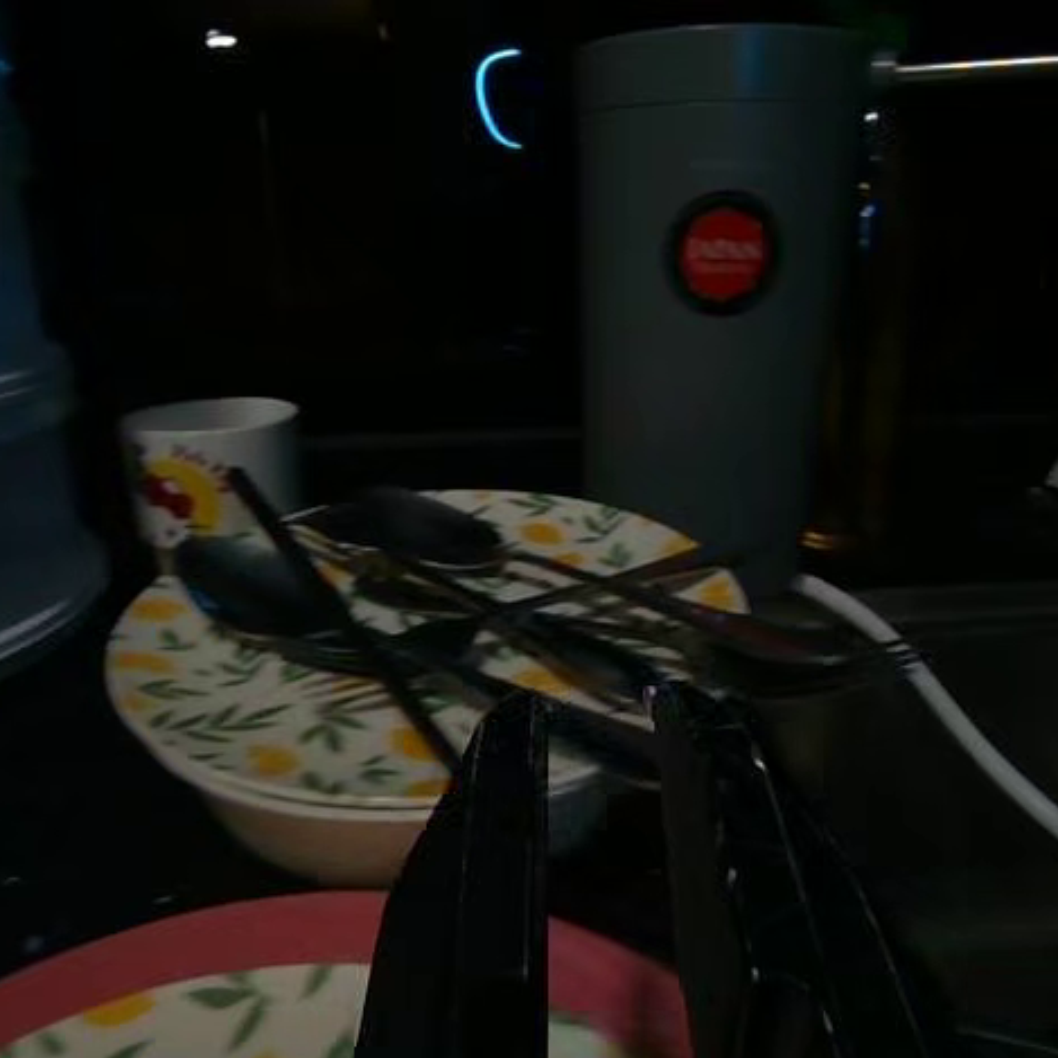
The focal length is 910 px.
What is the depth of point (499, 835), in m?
0.082
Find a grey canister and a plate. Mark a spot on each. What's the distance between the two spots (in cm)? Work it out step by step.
Grey canister: pixel (718, 129), depth ≈ 34.9 cm
Plate: pixel (235, 716), depth ≈ 23.8 cm
Offset in the image plane ≈ 25.1 cm
Depth offset = 34.9 - 23.8 = 11.1 cm
Straight-line distance = sqrt(offset in the image plane^2 + depth offset^2) = sqrt(25.1^2 + 11.1^2) = 27.4 cm
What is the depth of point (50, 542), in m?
0.423
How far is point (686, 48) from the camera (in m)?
0.342
